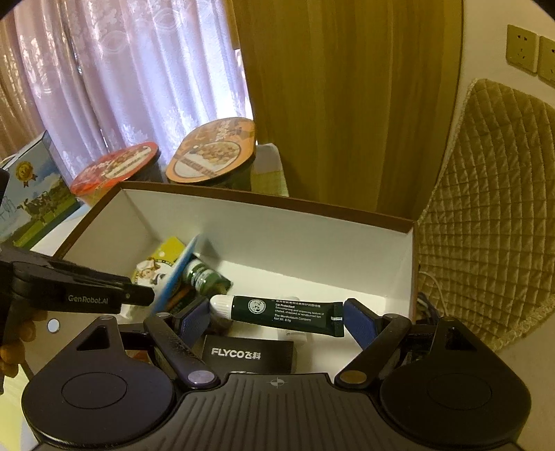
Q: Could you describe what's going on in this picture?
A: A black gripper holds a dark green and white item over an open box with assorted small things inside. Behind the box are two round-lidded containers, a sheer curtain and a brown wooden panel. Part of another black device can be seen at the left edge.
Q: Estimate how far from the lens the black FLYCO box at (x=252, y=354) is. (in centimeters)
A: 20 cm.
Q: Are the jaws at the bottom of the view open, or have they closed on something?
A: Closed on an item
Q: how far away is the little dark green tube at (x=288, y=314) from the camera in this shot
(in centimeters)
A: 13 cm.
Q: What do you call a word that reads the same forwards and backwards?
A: It is called a palindrome.
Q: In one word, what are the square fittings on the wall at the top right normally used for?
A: Electricity
